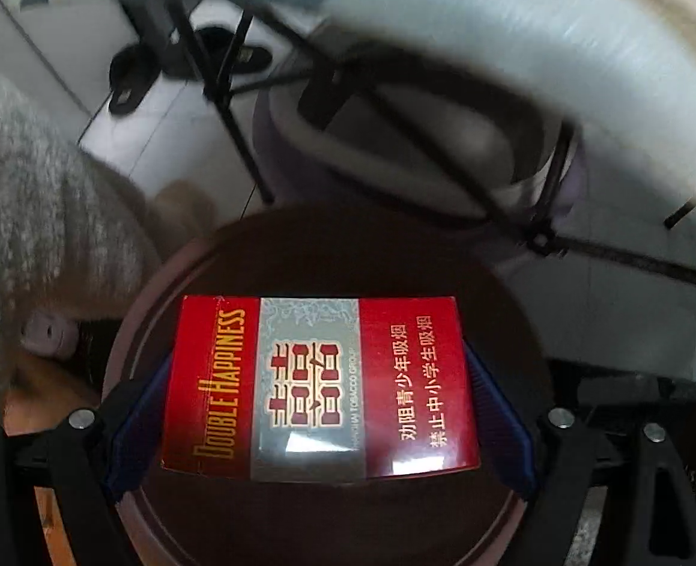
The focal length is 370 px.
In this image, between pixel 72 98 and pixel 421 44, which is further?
pixel 72 98

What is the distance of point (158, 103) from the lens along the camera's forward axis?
0.702 metres

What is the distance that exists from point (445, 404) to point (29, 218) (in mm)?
266

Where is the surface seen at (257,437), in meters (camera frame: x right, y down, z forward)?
(-0.022, 0.040, 0.088)

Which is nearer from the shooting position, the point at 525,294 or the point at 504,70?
the point at 504,70

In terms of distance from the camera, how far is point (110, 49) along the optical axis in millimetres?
665

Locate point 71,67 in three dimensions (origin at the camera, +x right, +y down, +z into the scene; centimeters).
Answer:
(-66.4, -50.5, 58.8)

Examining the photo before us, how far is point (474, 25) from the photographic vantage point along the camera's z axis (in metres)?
0.059

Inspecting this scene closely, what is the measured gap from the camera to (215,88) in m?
0.346

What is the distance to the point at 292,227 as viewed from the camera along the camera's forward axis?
21.5 centimetres

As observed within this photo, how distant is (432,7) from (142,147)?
0.796 meters

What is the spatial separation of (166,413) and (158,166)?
704 mm

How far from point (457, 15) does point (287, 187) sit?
1.259ft

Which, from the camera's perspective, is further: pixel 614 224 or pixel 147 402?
pixel 614 224

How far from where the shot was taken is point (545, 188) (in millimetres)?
269

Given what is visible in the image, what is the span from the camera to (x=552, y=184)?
0.866 feet

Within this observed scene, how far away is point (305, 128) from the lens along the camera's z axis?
0.371 m

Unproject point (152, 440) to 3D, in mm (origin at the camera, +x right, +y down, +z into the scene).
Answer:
(-50, 43, 80)

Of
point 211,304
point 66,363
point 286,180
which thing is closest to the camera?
point 211,304

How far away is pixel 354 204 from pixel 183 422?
149 mm

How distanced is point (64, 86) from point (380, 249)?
90.8 cm

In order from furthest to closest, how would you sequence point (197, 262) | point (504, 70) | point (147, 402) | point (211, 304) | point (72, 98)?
point (72, 98)
point (197, 262)
point (211, 304)
point (147, 402)
point (504, 70)

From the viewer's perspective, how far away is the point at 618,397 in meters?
0.502
